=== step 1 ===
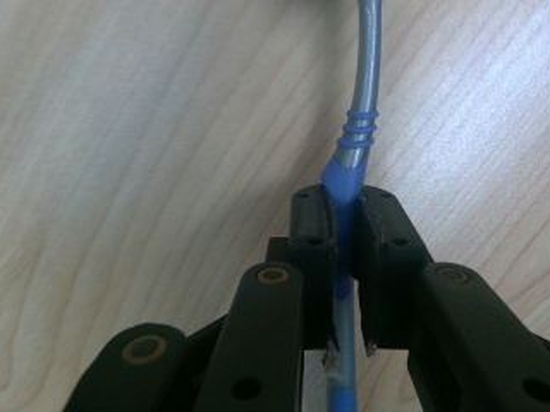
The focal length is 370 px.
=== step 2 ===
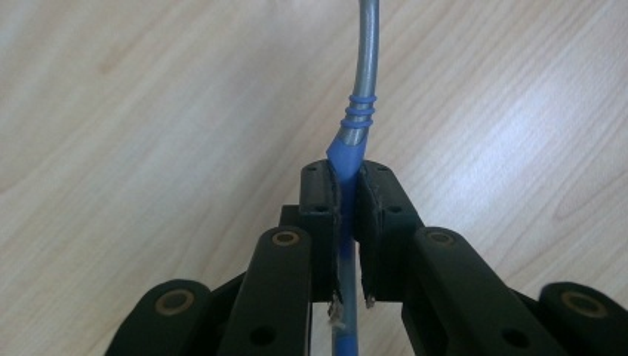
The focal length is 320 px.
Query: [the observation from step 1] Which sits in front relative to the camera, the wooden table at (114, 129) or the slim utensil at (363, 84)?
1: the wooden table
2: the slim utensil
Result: 2
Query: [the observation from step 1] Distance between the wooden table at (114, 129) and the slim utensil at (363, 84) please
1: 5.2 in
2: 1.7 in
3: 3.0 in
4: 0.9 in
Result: 3
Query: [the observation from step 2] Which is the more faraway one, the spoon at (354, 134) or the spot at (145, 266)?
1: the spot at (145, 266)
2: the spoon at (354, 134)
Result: 1
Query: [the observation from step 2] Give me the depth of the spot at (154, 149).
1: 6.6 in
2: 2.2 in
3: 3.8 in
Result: 1
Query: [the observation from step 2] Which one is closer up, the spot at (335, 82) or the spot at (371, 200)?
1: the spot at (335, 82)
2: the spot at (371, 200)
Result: 2
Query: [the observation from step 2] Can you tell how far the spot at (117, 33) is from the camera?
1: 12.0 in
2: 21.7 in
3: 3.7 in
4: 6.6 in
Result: 4
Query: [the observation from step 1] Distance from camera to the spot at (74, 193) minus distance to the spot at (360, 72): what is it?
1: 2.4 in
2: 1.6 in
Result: 2
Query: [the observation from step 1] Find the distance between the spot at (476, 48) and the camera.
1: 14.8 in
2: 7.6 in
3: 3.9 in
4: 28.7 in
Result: 3
